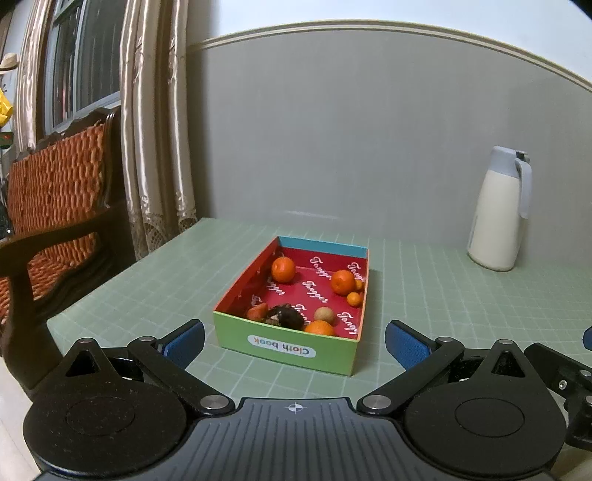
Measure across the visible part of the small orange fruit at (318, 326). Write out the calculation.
True span ≈ 3.3 cm
Endpoints: (306, 325), (333, 329)
Apparent span = √((333 − 306)² + (329 − 325)²) = 27 px
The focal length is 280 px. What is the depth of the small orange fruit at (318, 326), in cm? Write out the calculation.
Depth = focal length × true span ÷ apparent span = 280 × 3.3 ÷ 27 = 34.2 cm
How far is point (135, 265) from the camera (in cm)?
52.1
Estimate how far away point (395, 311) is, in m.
0.410
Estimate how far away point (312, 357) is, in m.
0.296
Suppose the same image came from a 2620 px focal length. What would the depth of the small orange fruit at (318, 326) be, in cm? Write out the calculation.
Depth = focal length × true span ÷ apparent span = 2620 × 3.3 ÷ 27 = 320.2 cm
